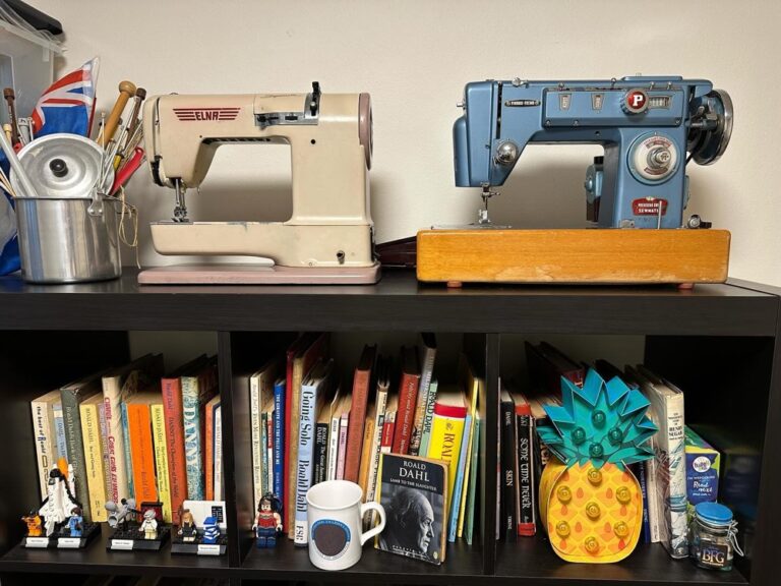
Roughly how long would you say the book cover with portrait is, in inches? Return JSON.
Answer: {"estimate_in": 5.1}
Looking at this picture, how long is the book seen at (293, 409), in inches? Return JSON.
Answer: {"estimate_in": 10.7}
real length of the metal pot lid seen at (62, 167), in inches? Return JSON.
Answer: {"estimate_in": 5.5}
